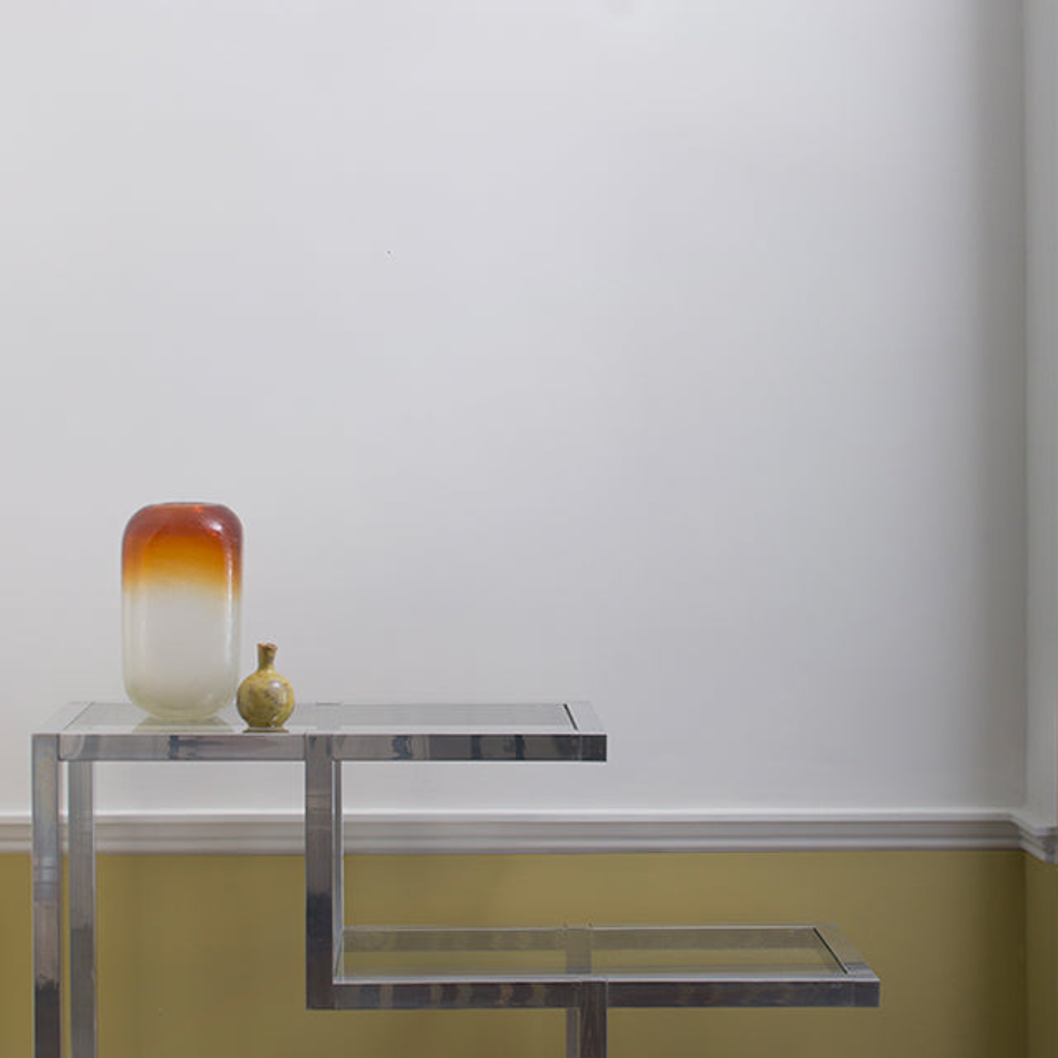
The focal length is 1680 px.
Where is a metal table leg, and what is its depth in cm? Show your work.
Location: (321, 870)
Edge pixels: (321, 738), (321, 1009)
Size in pixels = 1009 - 738 = 271 px
Actual size ≈ 36.8 cm
Distance = focal length · actual size / size in pixels = 1680 · 36.8 / 271 = 228.1 cm
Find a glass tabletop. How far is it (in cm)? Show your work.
Location: (339, 731)
Edge pixels: (42, 731), (602, 731)
Size in pixels = 602 - 42 = 560 px
Actual size ≈ 76.4 cm
Distance = focal length · actual size / size in pixels = 1680 · 76.4 / 560 = 229.2 cm
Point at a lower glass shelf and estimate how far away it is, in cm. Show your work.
Location: (604, 959)
Edge pixels: (341, 964), (876, 979)
Size in pixels = √((876 - 341)² + (979 - 964)²) = 535 px
Actual size ≈ 75.8 cm
Distance = focal length · actual size / size in pixels = 1680 · 75.8 / 535 = 238.0 cm
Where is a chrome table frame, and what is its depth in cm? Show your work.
Location: (324, 875)
Edge pixels: (33, 809), (873, 974)
Size in pixels = √((873 - 33)² + (974 - 809)²) = 856 px
Actual size ≈ 118.0 cm
Distance = focal length · actual size / size in pixels = 1680 · 118.0 / 856 = 231.6 cm
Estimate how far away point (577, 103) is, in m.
2.687
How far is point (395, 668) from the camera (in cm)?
267.1
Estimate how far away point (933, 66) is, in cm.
270.6
